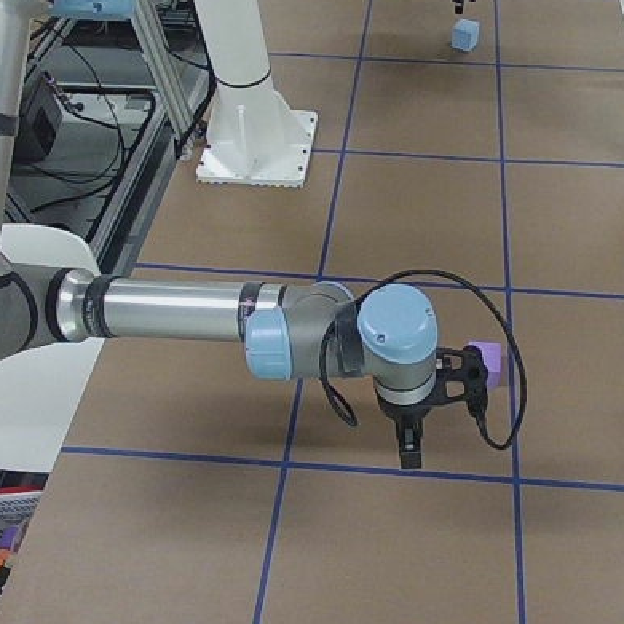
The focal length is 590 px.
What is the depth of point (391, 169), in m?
1.442
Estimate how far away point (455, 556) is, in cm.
93.3
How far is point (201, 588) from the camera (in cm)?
90.8
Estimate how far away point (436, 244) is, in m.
1.302
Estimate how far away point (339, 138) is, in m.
1.508
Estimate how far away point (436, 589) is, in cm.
90.9
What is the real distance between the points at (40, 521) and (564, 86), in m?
1.563
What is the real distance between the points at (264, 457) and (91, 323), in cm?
41.9
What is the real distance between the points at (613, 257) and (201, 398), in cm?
89.7
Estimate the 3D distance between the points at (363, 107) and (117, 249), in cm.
130.6
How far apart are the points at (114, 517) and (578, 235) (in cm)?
106.5
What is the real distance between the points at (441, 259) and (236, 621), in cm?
77.0
